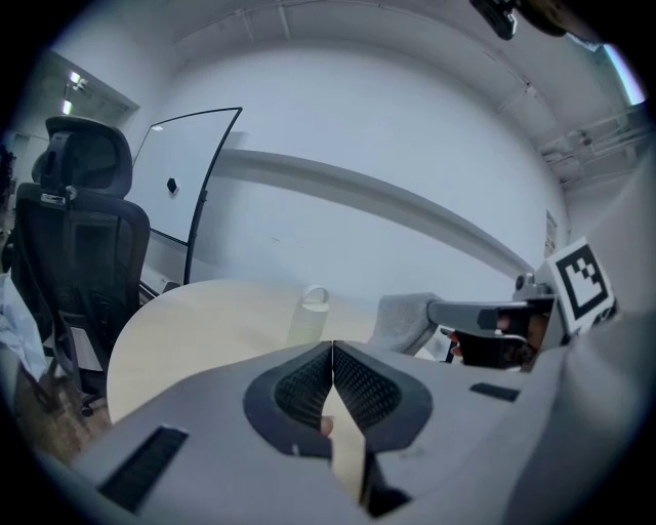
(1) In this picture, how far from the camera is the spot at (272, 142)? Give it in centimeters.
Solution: 76.8
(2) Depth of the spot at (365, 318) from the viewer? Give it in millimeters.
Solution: 717
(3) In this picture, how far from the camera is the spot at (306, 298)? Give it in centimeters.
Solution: 25.6
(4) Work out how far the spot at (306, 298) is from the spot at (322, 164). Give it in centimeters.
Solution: 80.3
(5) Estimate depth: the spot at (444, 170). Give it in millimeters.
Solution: 729
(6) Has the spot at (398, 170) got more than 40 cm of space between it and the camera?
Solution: yes
